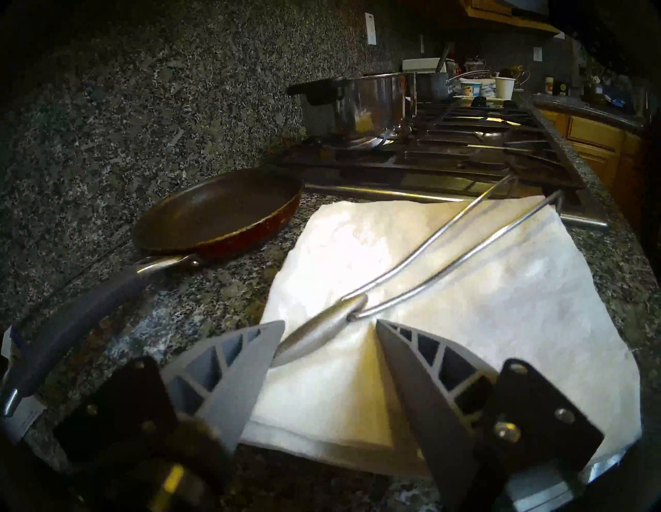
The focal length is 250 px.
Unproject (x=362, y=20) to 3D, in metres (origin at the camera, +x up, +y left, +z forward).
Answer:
(0.795, -0.109, 0.716)

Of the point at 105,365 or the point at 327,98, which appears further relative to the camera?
the point at 327,98

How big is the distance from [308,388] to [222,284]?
164 mm

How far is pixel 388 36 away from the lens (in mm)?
904

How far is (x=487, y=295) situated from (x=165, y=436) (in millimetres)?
133

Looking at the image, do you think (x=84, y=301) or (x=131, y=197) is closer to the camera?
(x=84, y=301)

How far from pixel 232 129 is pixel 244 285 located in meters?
0.361

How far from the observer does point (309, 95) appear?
0.311 m

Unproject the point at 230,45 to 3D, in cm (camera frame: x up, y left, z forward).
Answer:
(38.2, 17.8, 38.7)

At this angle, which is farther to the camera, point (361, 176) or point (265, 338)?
point (361, 176)

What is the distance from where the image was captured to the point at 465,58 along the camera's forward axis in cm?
163.5

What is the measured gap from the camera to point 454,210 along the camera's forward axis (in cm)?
17.3

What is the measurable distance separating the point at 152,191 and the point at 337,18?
2.311ft

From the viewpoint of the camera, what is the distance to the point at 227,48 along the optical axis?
38.5cm

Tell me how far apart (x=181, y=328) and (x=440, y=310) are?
18.8cm

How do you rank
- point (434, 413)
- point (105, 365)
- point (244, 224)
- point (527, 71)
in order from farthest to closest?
point (527, 71) > point (244, 224) > point (105, 365) > point (434, 413)

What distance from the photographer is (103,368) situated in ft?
0.533

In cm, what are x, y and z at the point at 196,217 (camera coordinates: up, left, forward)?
(5.3, 17.6, 32.0)

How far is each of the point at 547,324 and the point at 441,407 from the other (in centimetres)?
6.9

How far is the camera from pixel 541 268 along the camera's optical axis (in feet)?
0.386

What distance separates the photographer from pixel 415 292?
125mm

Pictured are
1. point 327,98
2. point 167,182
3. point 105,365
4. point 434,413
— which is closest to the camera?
point 434,413

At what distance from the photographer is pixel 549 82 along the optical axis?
138.9 cm
